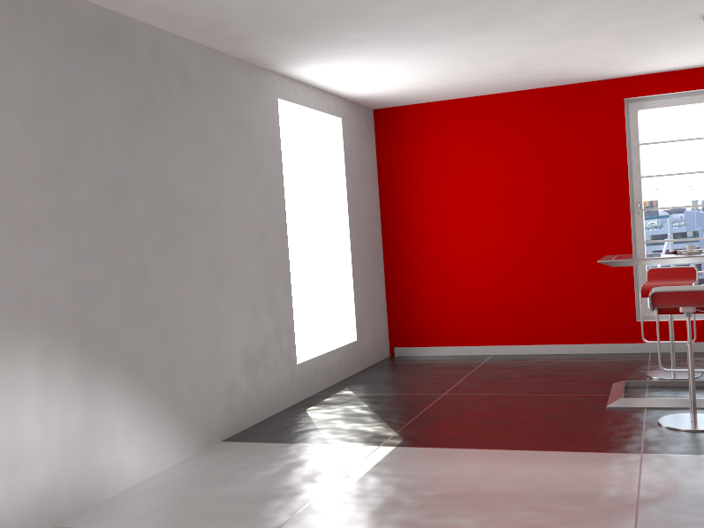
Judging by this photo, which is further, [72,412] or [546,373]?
[546,373]

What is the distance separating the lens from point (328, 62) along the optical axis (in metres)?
5.91

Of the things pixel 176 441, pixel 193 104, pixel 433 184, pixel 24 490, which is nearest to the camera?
pixel 24 490

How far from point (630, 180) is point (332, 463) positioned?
4.51 m

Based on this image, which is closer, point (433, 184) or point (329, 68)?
point (329, 68)

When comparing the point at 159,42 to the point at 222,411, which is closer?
the point at 159,42

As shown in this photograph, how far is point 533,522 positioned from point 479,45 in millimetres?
3589

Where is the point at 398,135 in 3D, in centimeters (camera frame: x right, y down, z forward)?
(49, -133, 811)

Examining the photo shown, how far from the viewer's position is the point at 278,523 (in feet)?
11.6

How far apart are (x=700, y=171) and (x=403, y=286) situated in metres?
3.07

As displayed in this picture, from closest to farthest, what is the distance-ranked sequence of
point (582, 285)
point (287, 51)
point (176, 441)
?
point (176, 441) → point (287, 51) → point (582, 285)

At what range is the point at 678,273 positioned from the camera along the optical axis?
629 centimetres

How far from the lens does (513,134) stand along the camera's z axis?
302 inches

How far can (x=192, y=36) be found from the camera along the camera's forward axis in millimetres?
4982

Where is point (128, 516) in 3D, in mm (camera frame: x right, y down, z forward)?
(-1075, 1215, 3801)

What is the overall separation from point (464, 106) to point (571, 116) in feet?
3.48

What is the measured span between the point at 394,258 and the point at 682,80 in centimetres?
324

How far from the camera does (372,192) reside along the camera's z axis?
8041 millimetres

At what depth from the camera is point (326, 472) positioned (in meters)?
4.26

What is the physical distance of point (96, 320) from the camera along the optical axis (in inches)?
161

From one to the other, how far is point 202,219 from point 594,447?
277 cm

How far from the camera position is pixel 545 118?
7.55 meters

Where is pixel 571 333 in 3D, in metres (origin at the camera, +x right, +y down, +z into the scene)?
(2.14, 0.68, 7.56)
